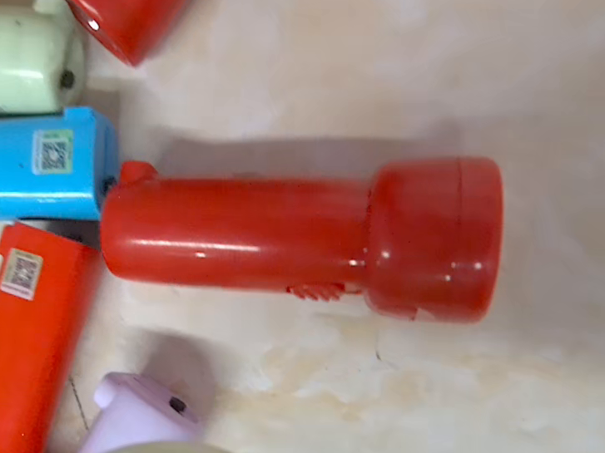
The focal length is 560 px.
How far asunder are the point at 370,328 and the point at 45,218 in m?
0.124

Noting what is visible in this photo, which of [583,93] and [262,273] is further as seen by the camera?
[583,93]

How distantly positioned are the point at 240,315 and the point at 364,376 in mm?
48

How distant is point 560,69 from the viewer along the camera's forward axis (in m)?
0.212

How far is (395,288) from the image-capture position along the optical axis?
170 millimetres

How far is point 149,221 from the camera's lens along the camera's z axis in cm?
18.0

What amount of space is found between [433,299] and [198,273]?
0.071 m

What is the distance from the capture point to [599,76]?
0.211 metres

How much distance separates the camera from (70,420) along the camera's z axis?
0.208 m

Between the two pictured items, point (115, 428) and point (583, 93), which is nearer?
point (115, 428)

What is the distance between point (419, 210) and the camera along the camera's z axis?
0.169 m

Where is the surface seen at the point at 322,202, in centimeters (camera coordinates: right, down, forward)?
(0.4, -0.6, 17.7)

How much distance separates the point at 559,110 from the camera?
0.691 ft

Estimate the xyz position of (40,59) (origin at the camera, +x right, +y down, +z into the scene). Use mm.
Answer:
(-94, -56, 192)

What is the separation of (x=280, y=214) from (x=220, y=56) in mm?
75

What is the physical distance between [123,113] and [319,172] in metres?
0.080

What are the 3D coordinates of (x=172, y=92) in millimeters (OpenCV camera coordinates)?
(-52, -48, 219)

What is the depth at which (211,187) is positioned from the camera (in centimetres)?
18.3

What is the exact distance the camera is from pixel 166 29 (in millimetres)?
205

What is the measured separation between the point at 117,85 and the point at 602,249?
0.177 meters
